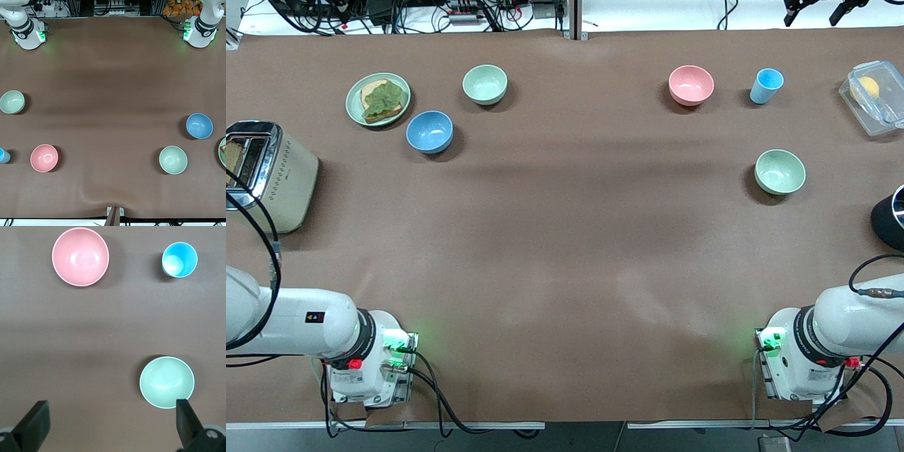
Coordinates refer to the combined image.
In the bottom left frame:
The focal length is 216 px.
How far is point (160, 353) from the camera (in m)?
0.574
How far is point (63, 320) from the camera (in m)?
0.571
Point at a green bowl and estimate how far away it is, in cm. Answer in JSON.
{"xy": [166, 381], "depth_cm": 57.5}
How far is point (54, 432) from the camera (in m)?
0.611
